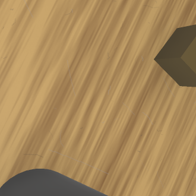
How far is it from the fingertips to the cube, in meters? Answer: Looks like 0.128 m.
